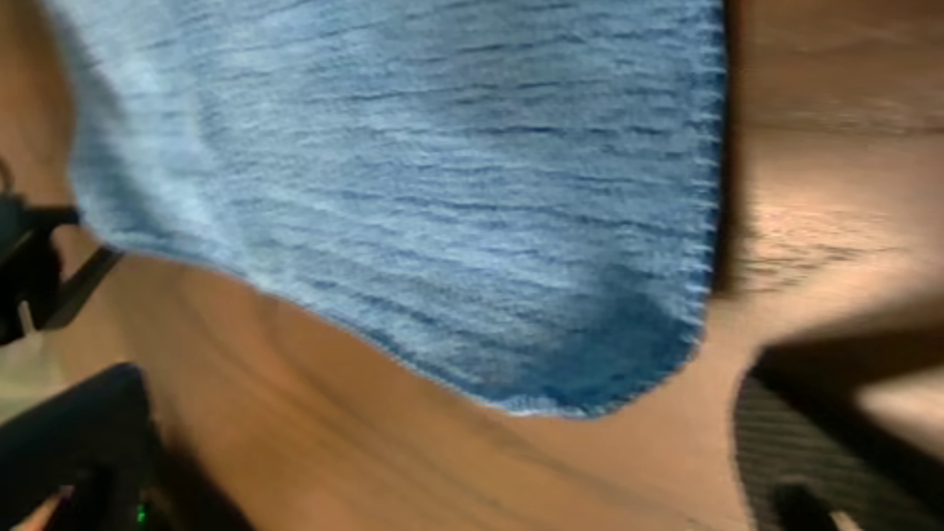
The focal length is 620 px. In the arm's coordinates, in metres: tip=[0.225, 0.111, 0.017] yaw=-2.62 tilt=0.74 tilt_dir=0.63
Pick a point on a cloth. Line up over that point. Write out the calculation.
Cloth: at (389, 33)
Where the gripper would land: (528, 330)
Offset right in the picture ≈ -0.040 m
Offset up in the picture ≈ 0.045 m
Picture right, in the arm's axes = (cos(yaw), sin(yaw)) = (cos(-2.62), sin(-2.62)) = (-0.867, -0.498)
Picture up, in the arm's axes = (-sin(yaw), cos(yaw)) = (0.498, -0.867)
Move = offset right × picture right + offset up × picture up = -0.040 × (-0.867, -0.498) + 0.045 × (0.498, -0.867) = (0.057, -0.019) m
New position = tip + move = (0.225, 0.111) + (0.057, -0.019) = (0.282, 0.092) m
Distance to move = √(0.057² + (-0.019)²) = 0.060 m
Lined up already (within 0.02 m)? 0.060 ≥ 0.02, so no
